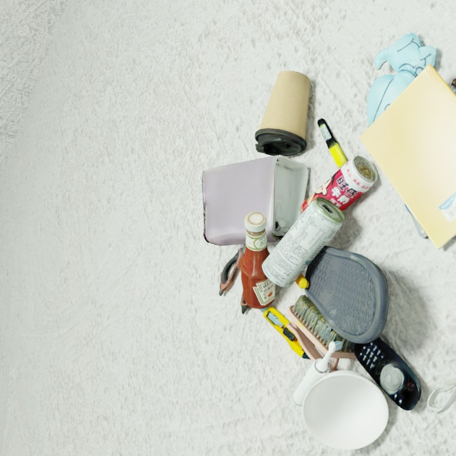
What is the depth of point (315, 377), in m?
0.87
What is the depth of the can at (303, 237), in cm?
94.0
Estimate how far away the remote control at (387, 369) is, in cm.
84.2
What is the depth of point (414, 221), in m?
0.83
